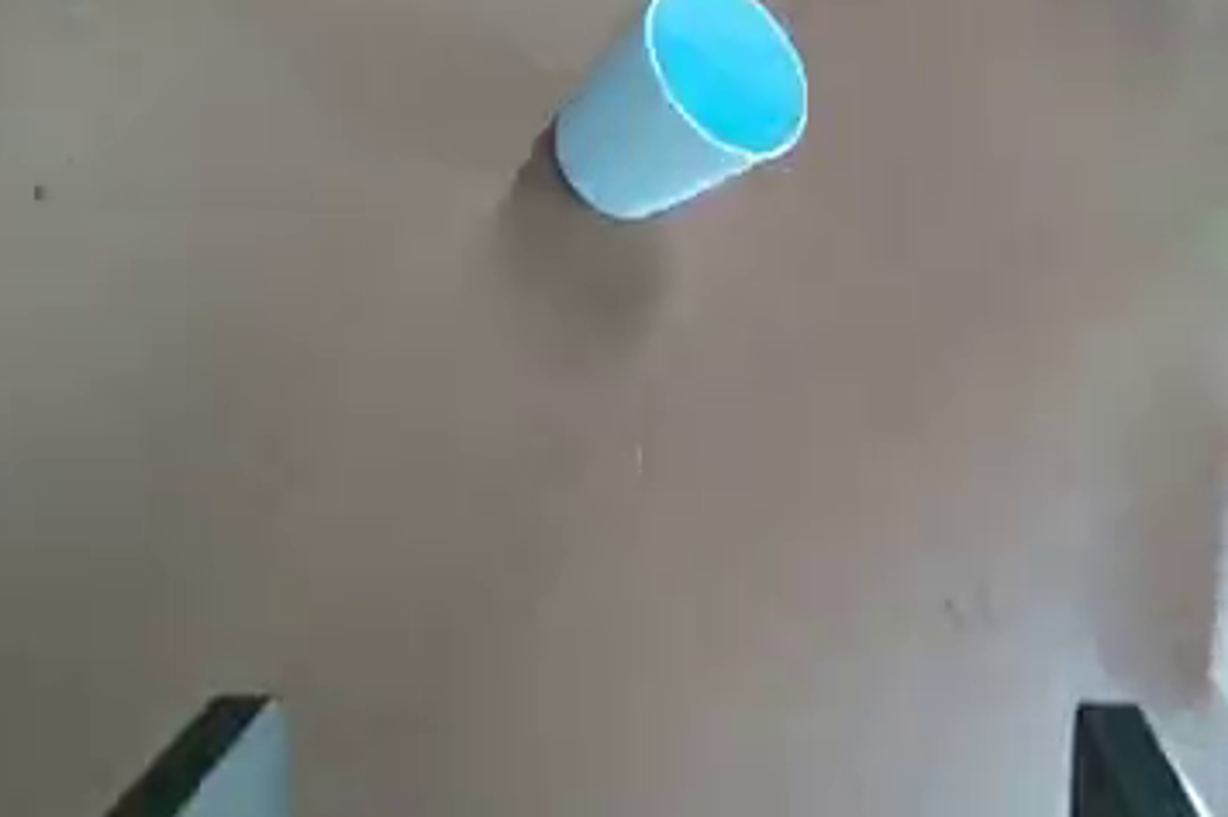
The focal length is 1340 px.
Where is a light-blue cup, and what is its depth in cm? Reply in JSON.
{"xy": [695, 132], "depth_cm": 48.2}
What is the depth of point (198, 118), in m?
0.447
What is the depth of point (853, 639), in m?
0.549
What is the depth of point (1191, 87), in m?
0.945
